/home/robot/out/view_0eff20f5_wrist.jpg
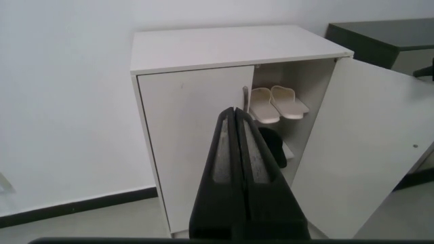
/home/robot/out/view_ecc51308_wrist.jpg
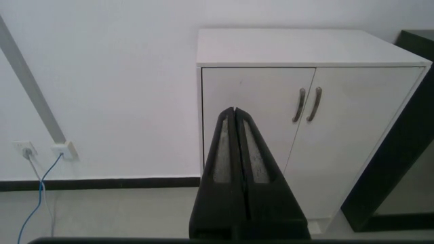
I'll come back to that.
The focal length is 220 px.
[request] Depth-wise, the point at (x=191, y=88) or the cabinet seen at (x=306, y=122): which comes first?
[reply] cabinet seen at (x=306, y=122)
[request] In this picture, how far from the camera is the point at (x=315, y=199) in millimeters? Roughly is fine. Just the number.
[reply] 727
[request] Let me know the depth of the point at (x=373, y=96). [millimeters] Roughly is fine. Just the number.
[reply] 485
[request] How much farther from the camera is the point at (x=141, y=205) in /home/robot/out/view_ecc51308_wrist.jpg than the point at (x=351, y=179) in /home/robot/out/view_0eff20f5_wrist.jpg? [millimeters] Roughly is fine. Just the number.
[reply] 353
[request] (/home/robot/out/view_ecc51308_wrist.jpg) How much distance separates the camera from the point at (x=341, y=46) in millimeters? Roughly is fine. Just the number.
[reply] 508
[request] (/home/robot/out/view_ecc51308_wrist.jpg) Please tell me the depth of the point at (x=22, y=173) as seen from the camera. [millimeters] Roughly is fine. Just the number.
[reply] 945
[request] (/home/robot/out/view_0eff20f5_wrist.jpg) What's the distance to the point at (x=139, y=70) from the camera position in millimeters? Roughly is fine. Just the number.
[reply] 377
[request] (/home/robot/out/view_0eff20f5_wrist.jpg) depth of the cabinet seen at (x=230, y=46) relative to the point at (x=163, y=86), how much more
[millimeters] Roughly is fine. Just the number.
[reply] 73
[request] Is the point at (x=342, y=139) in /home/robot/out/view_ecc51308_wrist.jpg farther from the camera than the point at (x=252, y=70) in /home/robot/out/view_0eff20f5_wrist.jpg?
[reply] Yes
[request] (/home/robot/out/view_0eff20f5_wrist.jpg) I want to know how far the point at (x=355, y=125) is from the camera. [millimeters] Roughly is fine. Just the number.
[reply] 544
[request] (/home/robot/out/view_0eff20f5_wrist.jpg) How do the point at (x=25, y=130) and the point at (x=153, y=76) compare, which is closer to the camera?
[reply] point at (x=153, y=76)
